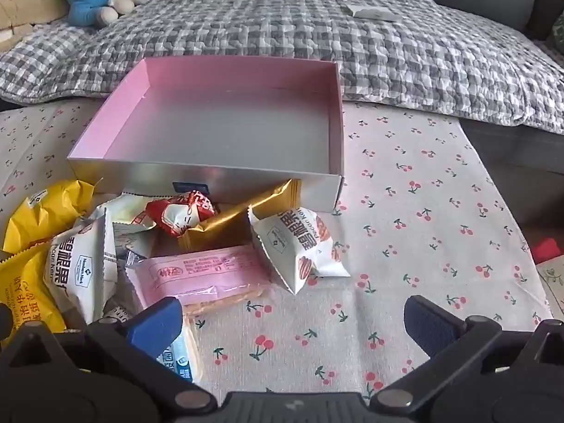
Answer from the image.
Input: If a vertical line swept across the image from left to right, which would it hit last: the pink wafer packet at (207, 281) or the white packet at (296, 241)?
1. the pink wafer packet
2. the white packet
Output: 2. the white packet
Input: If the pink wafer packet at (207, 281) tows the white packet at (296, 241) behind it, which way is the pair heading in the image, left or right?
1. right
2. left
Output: 2. left
